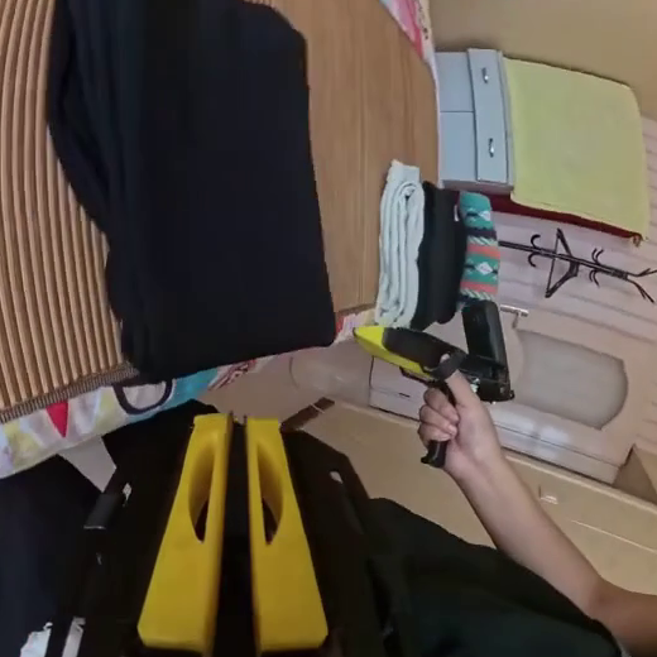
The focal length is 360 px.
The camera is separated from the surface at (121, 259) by 0.244 meters.
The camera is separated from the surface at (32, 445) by 0.193 meters.
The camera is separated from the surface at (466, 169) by 1.829 meters.
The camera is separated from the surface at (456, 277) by 0.944 meters.
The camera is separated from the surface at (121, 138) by 0.226 meters.
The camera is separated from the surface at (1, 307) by 0.169 meters.
